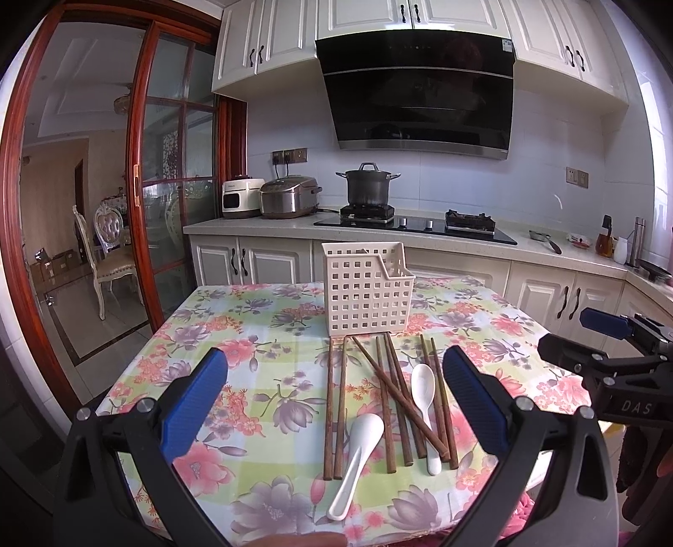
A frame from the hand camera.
Q: Say the depth of the spot at pixel (377, 423). Answer in millimeters.
A: Approx. 250 mm
Q: What's the range from the camera to the spot at pixel (127, 279)? Answer in millimeters.
A: Approx. 2421 mm
Q: What's the z-distance of the spot at pixel (383, 315) from the camera? Answer in millimeters.
A: Approx. 433 mm
Q: Taking depth into account, what's the distance between the spot at pixel (383, 315) and the spot at pixel (127, 279)? Answer in millimeters.
A: Approx. 3292 mm
Q: In this image, which is closer: the spot at pixel (168, 167) or the spot at pixel (321, 274)?
A: The spot at pixel (321, 274)
Q: Where along the depth axis is the spot at pixel (545, 202), counting from the camera? Answer in millimeters.
A: Approx. 1054 mm
Q: How far is the spot at pixel (429, 104) from me, looking through this camera? Answer in millimeters.
A: Approx. 971 mm
